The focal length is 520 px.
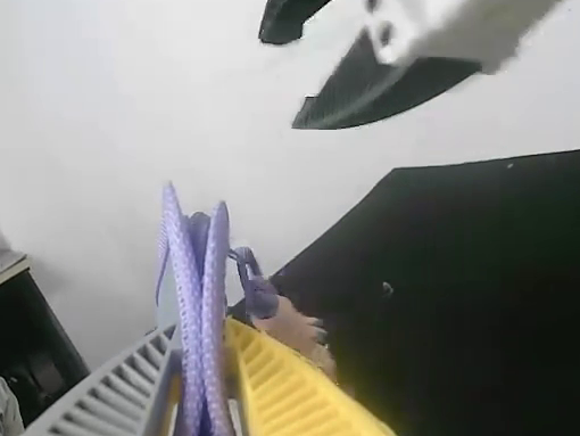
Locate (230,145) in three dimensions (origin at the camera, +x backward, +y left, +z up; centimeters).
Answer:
(-100.3, 11.6, 14.2)

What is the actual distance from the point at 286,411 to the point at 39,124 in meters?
1.216

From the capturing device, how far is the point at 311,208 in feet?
3.257

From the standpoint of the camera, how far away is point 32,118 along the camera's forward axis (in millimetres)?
1140

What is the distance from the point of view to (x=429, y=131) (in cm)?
83.3

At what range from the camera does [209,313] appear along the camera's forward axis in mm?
117

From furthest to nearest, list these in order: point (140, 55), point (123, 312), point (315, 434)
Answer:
point (123, 312) > point (140, 55) > point (315, 434)

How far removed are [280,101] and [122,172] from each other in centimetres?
42.3

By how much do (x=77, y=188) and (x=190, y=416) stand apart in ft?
3.945

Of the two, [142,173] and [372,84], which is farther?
[142,173]

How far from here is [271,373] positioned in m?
0.105

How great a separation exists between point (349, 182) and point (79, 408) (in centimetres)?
86.9

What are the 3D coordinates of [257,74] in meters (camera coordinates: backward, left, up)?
(-0.922, 0.058, 0.253)

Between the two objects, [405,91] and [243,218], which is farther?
[243,218]

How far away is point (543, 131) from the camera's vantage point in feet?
2.510

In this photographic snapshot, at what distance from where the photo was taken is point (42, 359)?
4.681 ft

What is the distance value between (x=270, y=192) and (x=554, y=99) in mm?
495

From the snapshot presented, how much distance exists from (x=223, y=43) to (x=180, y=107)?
159 millimetres

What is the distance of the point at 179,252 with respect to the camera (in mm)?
129

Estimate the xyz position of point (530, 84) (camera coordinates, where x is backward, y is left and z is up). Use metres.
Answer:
(-0.755, -0.332, 0.184)

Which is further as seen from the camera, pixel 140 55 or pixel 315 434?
pixel 140 55

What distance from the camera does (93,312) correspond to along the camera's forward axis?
1412 millimetres

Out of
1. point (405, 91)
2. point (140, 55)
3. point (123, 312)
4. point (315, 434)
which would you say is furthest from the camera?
point (123, 312)
